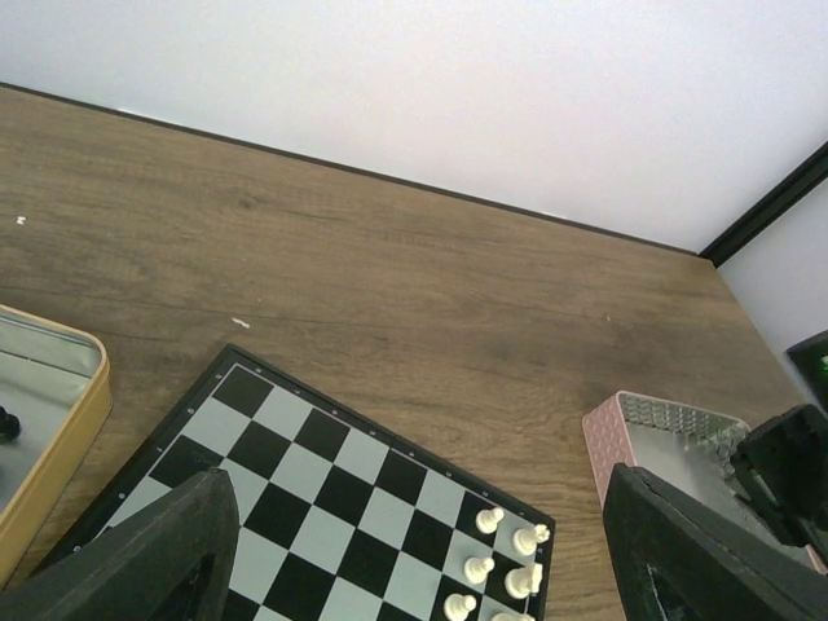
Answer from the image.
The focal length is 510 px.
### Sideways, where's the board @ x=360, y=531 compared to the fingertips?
3.9 cm left.

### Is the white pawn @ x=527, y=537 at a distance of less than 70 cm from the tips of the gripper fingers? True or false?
True.

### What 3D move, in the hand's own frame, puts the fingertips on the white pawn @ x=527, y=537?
7.7 cm right, then 22.6 cm down, then 19.0 cm forward.

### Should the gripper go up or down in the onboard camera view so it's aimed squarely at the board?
Down.

